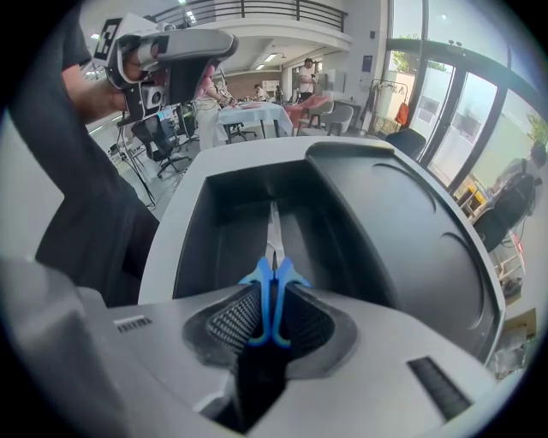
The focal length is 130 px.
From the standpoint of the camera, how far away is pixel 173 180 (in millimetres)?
1744

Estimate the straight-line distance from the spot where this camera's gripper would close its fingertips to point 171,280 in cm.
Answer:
13.7

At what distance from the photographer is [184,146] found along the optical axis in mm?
2548

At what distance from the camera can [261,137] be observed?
2365 millimetres

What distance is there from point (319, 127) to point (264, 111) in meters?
0.954

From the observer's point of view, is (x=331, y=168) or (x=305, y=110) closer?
(x=331, y=168)

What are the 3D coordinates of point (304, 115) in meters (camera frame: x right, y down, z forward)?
(0.498, -1.847, 1.870)

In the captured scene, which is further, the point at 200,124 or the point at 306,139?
the point at 200,124

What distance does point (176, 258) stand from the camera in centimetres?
15.2

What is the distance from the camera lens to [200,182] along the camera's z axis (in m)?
0.255

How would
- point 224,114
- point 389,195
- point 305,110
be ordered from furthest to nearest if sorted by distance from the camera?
point 305,110 > point 224,114 > point 389,195

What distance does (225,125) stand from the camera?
44.91 inches

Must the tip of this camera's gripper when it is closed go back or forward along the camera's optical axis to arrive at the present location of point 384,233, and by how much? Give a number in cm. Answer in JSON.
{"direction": "back", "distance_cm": 2.1}

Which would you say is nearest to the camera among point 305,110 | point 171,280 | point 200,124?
point 171,280

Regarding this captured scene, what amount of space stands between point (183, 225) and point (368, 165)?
0.287 m

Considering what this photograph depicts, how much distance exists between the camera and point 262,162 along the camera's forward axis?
28.9 cm

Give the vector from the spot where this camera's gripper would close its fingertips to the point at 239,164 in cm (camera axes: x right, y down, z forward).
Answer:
(-8.1, -18.6, 18.3)

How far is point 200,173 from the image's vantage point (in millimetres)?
278

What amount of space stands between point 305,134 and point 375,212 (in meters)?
1.709

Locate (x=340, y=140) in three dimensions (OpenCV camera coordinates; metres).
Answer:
(0.217, -0.268, 0.368)

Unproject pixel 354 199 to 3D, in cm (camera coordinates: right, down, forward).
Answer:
(7.3, -1.9, 10.8)

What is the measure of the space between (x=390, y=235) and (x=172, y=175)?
8.846 feet

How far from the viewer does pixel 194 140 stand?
8.836 ft

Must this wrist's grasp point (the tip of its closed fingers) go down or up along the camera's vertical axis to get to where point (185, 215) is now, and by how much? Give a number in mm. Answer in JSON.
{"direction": "up", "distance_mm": 62}

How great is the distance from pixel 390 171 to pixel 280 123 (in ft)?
4.605

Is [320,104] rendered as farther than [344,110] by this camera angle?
Yes

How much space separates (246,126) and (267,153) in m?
3.483
